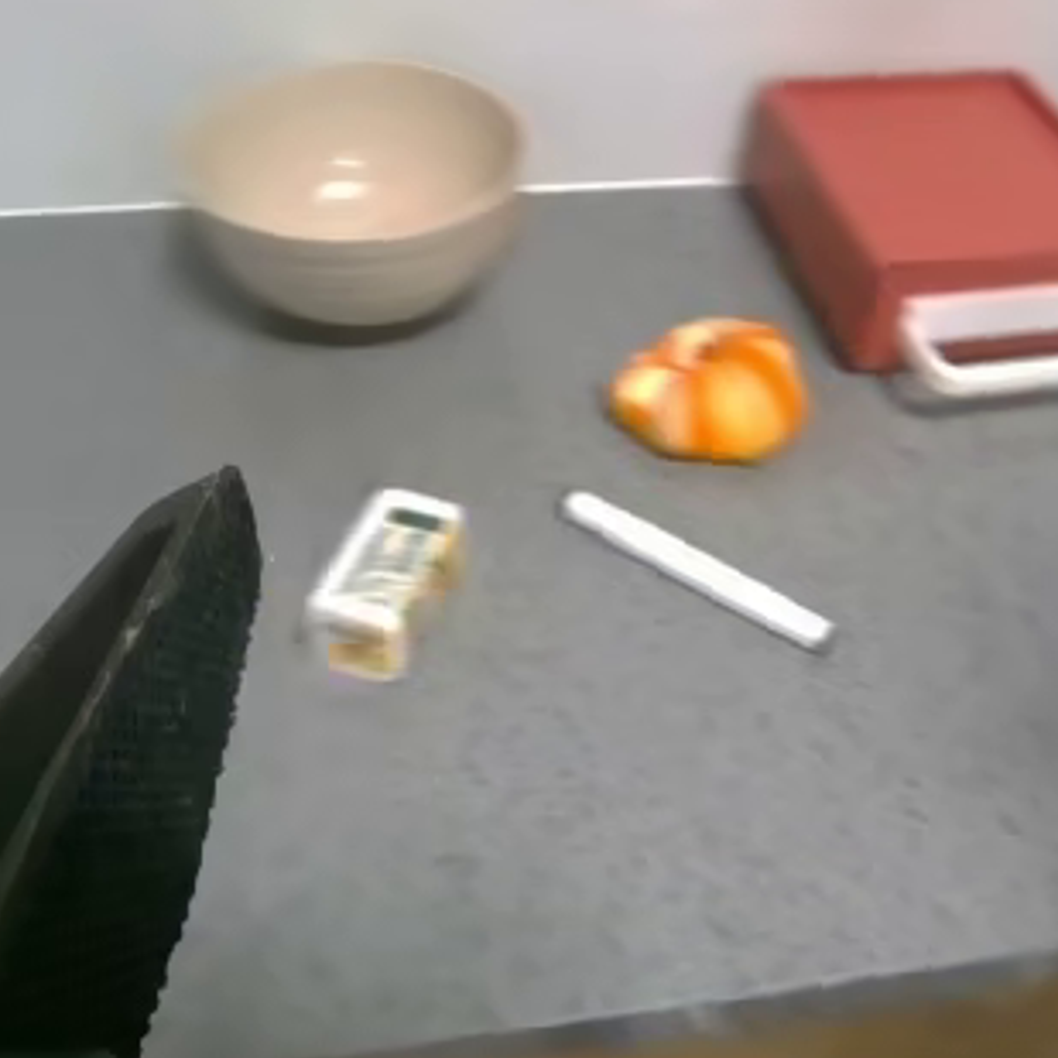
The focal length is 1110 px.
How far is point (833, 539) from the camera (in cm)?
57.1
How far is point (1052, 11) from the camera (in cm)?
74.5
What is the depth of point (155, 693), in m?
0.092
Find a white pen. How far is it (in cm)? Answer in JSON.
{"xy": [628, 532], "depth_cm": 54.9}
